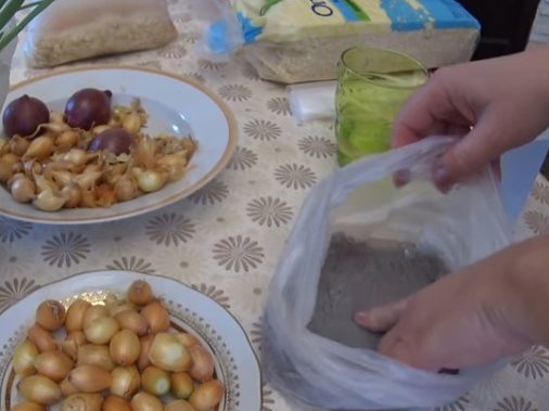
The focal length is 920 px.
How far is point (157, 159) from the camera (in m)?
0.780
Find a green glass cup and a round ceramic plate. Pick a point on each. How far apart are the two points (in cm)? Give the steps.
Green glass cup: at (371, 99), depth ≈ 79.9 cm
Round ceramic plate: at (164, 118), depth ≈ 86.5 cm
Offset in the image plane ≈ 18.5 cm
Depth offset = 86.5 - 79.9 = 6.6 cm
Distance = √(offset in the image plane² + depth offset²) = √(18.5² + 6.6²) = 19.6 cm
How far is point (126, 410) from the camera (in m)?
0.610
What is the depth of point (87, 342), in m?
0.639
